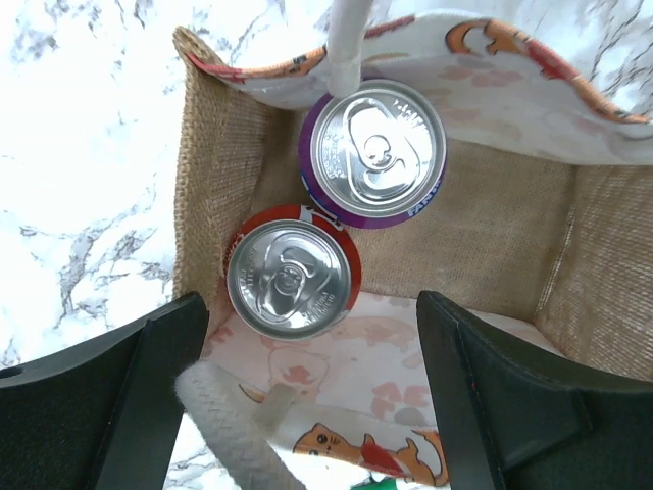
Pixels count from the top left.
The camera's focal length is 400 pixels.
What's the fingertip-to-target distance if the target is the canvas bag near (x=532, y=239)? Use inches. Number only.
8
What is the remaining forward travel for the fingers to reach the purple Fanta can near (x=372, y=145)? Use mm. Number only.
55
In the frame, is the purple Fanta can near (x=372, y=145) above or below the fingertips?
above
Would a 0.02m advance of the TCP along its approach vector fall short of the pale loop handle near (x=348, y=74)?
yes
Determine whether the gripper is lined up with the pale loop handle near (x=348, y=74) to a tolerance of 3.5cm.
no
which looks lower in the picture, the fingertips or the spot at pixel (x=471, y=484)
the spot at pixel (x=471, y=484)
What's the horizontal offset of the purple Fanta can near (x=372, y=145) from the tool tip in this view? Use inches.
1 right
